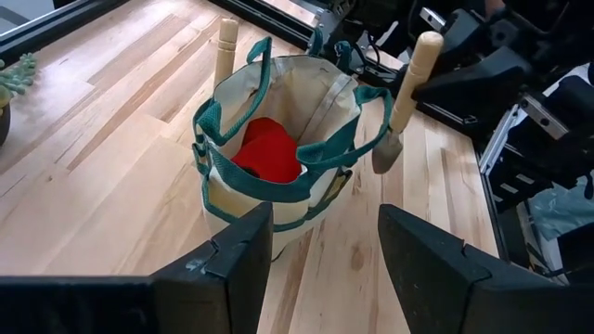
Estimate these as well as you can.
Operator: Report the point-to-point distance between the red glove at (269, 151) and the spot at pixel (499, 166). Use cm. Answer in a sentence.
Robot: The Euclidean distance from the red glove at (269, 151) to the spot at pixel (499, 166) measures 62.6cm.
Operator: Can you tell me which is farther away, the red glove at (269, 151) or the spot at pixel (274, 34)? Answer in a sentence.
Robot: Between the red glove at (269, 151) and the spot at pixel (274, 34), the object deeper in the scene is the spot at pixel (274, 34).
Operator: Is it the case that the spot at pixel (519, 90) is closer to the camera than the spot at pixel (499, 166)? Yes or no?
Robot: Yes.
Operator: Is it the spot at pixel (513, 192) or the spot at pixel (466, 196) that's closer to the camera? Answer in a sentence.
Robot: When the spot at pixel (513, 192) and the spot at pixel (466, 196) are compared by distance to the camera, the closer is the spot at pixel (466, 196).
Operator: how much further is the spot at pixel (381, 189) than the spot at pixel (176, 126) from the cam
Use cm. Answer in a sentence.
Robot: The depth of the spot at pixel (381, 189) exceeds that of the spot at pixel (176, 126) by 8.2cm.
